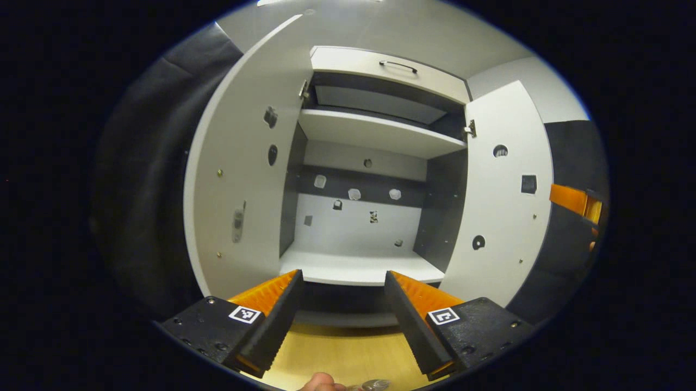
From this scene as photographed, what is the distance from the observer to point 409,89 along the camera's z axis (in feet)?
1.287

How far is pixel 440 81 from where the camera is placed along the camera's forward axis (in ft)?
1.223

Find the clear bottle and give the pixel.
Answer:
(376, 384)

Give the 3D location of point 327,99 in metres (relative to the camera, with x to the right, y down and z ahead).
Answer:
(-0.075, -0.422, 0.554)

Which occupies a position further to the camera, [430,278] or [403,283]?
[430,278]

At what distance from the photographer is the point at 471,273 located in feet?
0.954

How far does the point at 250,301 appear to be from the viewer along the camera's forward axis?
8.0 cm

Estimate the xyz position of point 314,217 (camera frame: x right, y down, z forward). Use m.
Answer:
(-0.125, 0.081, 0.632)

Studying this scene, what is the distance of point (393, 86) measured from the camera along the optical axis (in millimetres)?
392

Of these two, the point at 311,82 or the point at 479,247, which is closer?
the point at 479,247

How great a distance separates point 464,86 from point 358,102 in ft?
1.376

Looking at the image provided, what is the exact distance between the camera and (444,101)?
40.3 cm

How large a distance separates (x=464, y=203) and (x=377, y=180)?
336 mm

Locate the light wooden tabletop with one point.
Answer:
(348, 352)

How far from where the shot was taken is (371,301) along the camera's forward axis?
0.489 m

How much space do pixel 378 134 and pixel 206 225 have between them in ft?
1.555

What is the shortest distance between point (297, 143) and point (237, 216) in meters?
0.358

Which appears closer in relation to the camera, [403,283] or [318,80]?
[403,283]

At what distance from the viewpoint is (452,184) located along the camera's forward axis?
18.72 inches
